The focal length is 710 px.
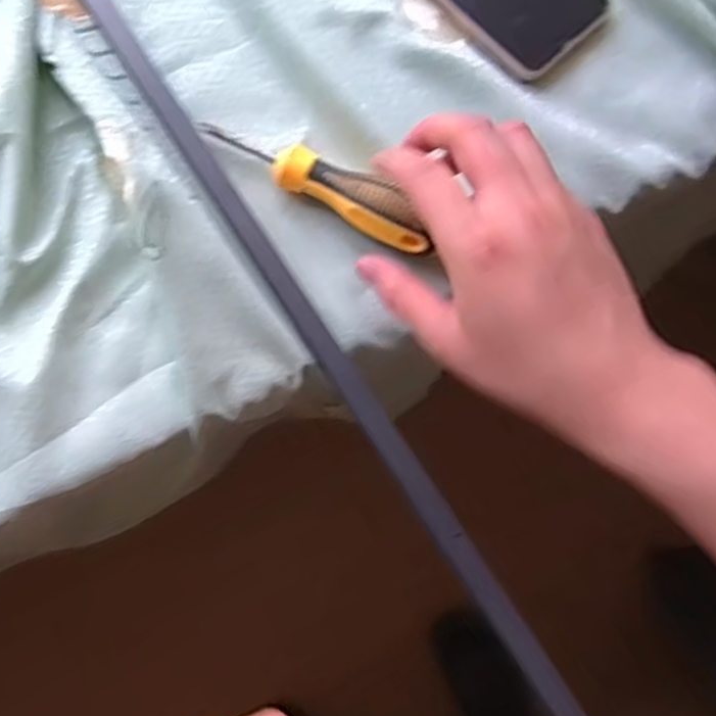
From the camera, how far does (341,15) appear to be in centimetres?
43.9

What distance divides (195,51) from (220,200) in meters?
0.10

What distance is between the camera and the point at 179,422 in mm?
387

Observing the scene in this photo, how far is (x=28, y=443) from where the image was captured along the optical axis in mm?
369

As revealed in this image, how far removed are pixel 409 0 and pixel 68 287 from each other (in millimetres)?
276

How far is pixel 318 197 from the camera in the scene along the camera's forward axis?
1.338 ft

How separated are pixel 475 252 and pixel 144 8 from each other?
276 millimetres

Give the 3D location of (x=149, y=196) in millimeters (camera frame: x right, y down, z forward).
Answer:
(-116, -90, 377)

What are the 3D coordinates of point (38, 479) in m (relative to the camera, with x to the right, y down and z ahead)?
(-0.175, 0.066, 0.369)

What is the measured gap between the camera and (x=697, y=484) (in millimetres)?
319

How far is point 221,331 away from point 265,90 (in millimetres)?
158

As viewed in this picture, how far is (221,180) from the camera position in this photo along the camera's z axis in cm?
40.4

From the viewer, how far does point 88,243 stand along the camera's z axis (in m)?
0.39

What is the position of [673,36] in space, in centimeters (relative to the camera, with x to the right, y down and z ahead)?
(18.7, -19.8, 46.6)

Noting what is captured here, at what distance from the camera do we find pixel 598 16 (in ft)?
1.51

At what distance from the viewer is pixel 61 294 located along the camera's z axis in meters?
0.39

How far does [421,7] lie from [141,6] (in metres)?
0.17

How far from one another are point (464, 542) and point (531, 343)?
129mm
